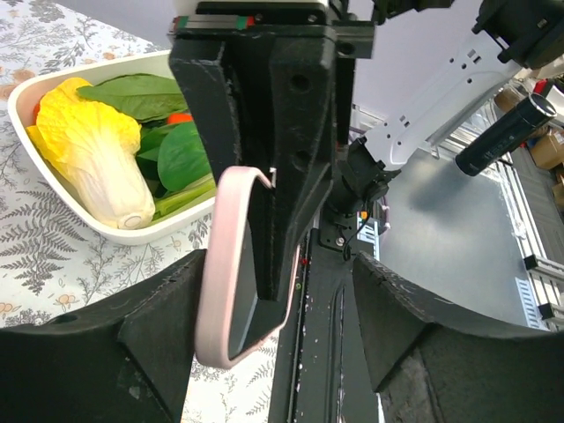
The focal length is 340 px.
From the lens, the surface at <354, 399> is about 46.0 cm away.
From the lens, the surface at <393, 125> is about 47.0 cm away.
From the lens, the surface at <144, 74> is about 53.8 cm away.
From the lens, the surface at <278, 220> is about 15.8 cm away.
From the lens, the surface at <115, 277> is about 43.3 cm away.
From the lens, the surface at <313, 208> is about 19.7 cm away.
